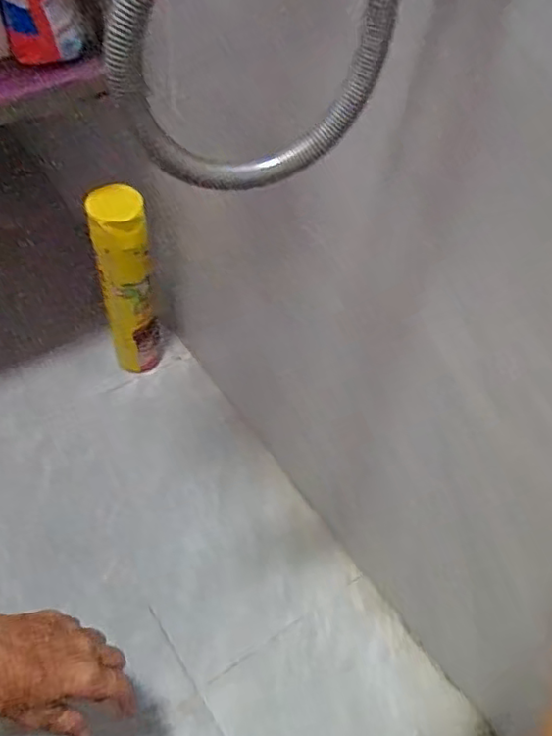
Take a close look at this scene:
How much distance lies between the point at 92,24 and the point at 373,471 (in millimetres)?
557

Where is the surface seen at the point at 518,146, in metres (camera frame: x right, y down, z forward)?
(0.172, -0.157, 0.450)

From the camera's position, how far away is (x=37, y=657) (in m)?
0.42

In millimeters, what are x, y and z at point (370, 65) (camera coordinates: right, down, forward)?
(40, -130, 273)

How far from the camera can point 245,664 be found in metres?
0.69

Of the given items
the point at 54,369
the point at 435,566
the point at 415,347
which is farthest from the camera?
the point at 54,369

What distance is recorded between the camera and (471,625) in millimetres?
699

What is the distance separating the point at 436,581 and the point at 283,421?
26.9cm

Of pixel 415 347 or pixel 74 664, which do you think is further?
pixel 415 347

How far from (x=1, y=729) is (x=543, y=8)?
75.3 cm

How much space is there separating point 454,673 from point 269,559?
0.798 feet

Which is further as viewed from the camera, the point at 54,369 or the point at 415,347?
the point at 54,369

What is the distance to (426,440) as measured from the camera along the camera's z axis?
70.3 centimetres

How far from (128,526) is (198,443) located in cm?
14.1

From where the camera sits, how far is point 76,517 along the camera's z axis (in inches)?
30.59

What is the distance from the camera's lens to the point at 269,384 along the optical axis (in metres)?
0.85

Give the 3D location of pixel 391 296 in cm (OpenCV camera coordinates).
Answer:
(11.7, -7.2, 64.0)

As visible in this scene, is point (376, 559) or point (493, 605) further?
point (376, 559)

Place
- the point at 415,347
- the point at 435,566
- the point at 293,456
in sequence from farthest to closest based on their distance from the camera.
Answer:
the point at 293,456 → the point at 435,566 → the point at 415,347

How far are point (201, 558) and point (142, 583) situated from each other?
7.4cm

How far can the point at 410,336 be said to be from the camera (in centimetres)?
64.8

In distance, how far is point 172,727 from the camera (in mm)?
639

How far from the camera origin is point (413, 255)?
581 mm
